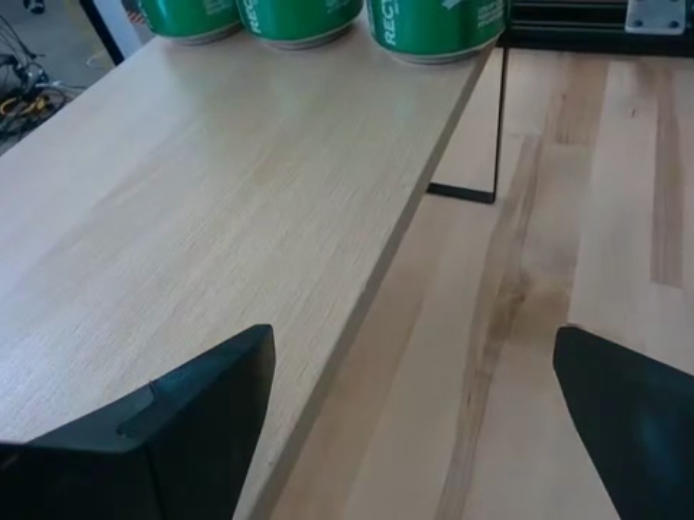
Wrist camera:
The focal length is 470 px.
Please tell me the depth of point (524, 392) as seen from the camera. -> Roughly 0.255 m from the viewpoint.
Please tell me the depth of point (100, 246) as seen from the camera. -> Roughly 0.173 m from the viewpoint.
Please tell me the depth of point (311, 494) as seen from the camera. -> Roughly 0.243 m from the viewpoint.
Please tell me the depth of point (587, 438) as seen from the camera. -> Roughly 0.091 m from the viewpoint.
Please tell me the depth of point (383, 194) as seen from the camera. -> Roughly 0.165 m from the viewpoint.
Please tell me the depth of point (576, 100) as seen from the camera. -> Roughly 0.412 m from the viewpoint.
